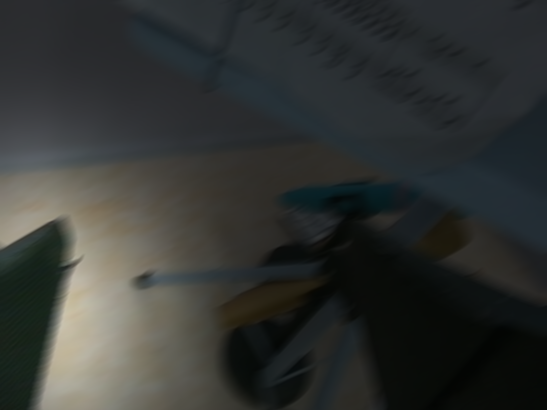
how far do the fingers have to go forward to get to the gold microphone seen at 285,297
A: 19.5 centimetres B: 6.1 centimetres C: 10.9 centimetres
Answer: C: 10.9 centimetres
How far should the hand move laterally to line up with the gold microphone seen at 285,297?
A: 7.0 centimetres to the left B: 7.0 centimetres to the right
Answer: B: 7.0 centimetres to the right
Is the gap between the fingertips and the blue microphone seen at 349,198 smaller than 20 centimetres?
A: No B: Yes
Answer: A: No
